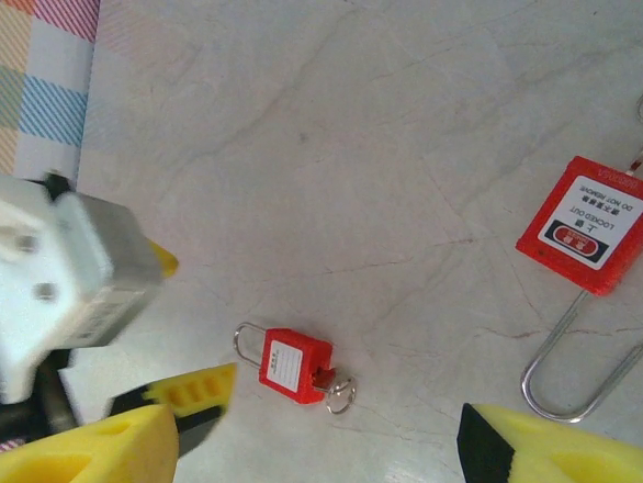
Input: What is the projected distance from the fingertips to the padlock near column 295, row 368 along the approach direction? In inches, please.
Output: Roughly 5.9 inches.
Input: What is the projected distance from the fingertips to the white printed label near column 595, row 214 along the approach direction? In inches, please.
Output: Roughly 3.7 inches.
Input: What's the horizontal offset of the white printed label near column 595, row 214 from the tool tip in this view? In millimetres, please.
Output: 110 millimetres right.
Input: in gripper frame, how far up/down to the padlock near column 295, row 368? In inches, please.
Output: Move the gripper 4.2 inches down.
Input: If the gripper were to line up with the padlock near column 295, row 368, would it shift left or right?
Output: It's left for the padlock near column 295, row 368.
